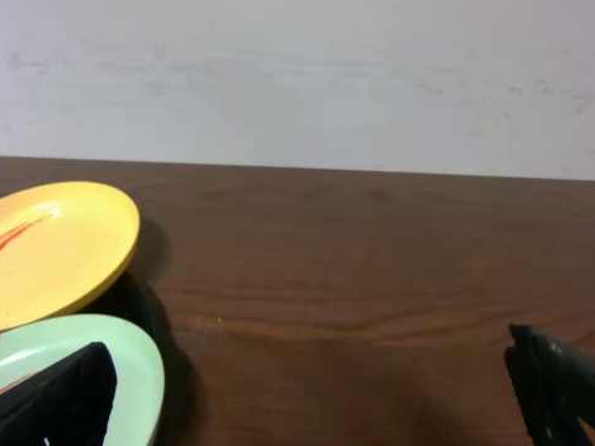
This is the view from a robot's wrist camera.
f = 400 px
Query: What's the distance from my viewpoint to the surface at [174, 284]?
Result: 14.7 in, roughly.
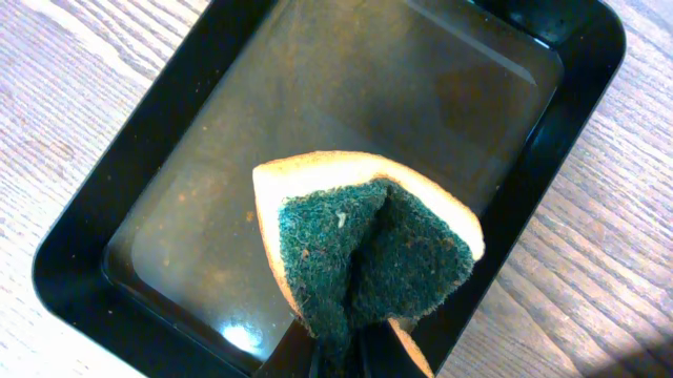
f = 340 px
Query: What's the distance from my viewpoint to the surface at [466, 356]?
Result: 7.7 in, roughly.
